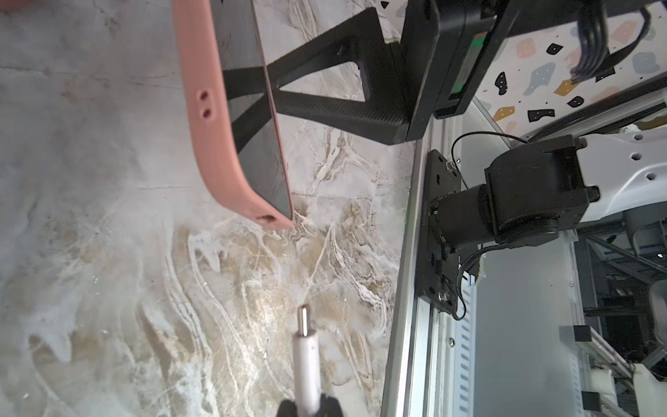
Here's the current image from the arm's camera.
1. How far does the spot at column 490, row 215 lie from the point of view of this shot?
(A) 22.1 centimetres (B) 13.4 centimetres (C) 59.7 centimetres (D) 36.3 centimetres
D
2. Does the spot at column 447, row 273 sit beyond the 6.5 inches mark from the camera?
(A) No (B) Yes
B
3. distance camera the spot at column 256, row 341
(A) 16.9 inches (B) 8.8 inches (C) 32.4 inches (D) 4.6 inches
B
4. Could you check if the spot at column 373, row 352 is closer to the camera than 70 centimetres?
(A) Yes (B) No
A
